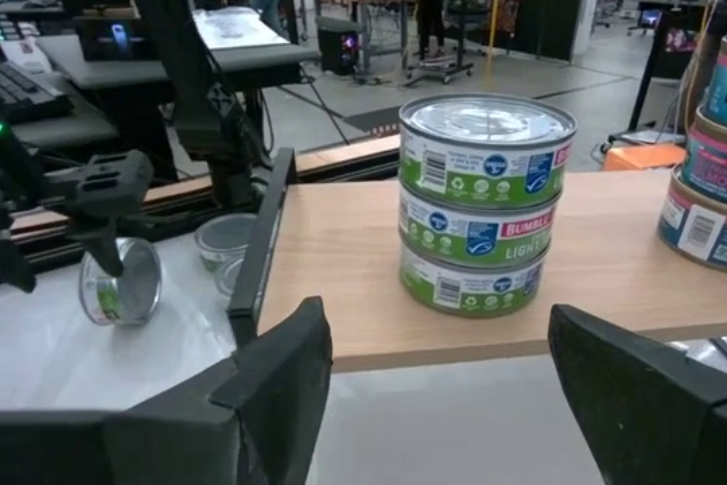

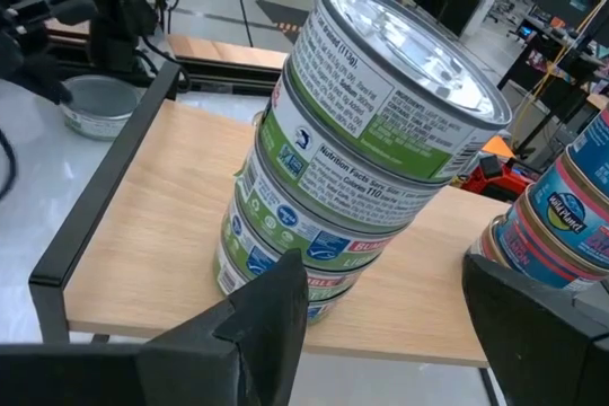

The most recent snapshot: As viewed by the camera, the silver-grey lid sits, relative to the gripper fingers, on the right.
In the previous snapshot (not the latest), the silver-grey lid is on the right.
